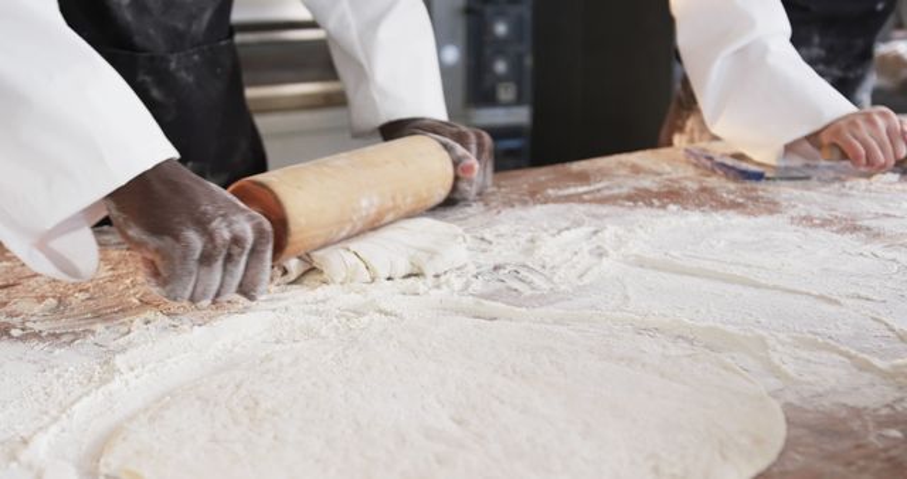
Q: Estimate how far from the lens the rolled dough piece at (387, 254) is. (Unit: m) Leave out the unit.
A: 1.54
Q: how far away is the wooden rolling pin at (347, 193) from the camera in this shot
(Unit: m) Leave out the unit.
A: 1.57
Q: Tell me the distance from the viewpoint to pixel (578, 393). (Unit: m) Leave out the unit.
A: 1.24
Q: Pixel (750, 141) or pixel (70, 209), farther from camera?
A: pixel (750, 141)
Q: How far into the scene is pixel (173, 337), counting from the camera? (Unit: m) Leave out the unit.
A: 1.38
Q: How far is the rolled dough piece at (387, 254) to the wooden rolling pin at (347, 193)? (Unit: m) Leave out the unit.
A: 0.08
